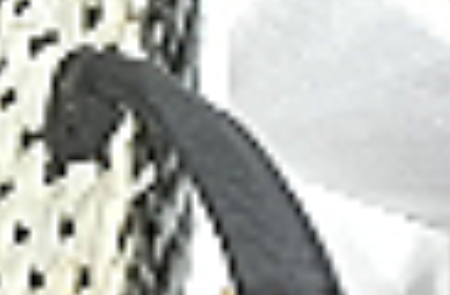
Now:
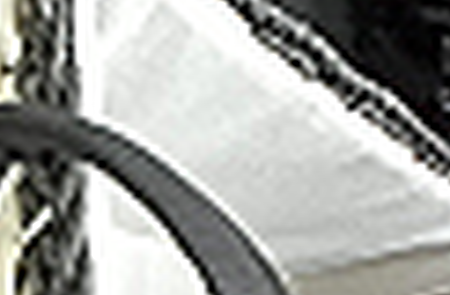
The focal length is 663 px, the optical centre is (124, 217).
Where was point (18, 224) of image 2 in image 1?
moved
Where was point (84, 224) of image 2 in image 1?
moved
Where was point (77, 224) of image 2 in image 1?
moved
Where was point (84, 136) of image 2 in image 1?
moved
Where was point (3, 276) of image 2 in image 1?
moved
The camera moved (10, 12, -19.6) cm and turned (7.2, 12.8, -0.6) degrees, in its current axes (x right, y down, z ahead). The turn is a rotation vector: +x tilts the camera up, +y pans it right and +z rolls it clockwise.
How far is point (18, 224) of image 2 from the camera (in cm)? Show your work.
Same point in image 1: it moved, so can't triangulate
Depth by eye ≈ 14.9 cm
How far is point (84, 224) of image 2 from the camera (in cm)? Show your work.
Same point in image 1: it moved, so can't triangulate
Depth by eye ≈ 14.4 cm
